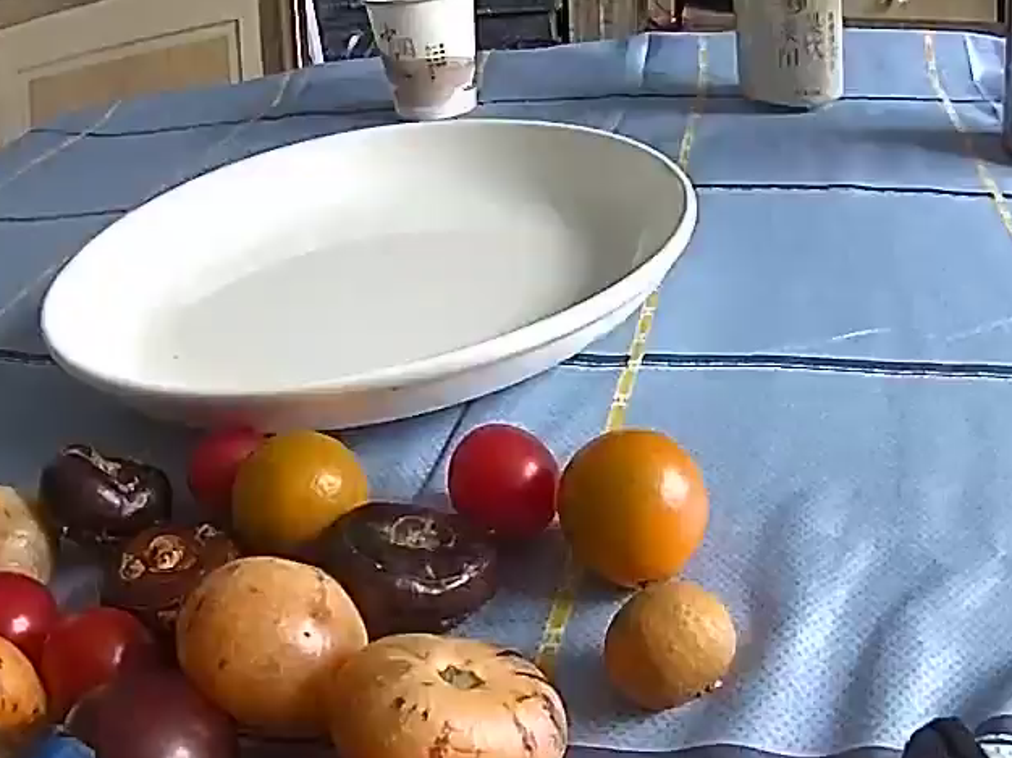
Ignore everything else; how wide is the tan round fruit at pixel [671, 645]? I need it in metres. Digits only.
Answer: 0.029
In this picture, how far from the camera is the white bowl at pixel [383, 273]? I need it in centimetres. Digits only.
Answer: 40.8
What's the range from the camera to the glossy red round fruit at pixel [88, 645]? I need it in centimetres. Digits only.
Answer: 21.8
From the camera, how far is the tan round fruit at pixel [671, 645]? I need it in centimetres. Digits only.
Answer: 20.7
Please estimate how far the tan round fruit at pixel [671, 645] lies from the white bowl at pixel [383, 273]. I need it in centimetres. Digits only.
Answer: 24.6
